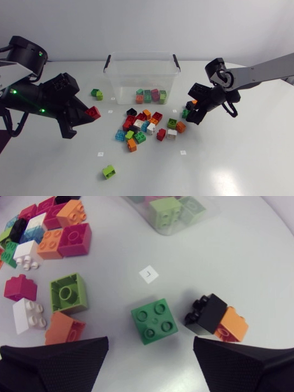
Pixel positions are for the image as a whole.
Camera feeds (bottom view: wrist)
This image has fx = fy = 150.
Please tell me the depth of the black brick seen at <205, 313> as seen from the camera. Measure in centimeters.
Approx. 11.4 centimeters

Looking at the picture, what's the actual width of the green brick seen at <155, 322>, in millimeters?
Approx. 31 millimeters

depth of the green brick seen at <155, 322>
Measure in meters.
Approx. 0.119 meters

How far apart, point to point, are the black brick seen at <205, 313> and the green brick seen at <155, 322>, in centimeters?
Approx. 4.2 centimeters

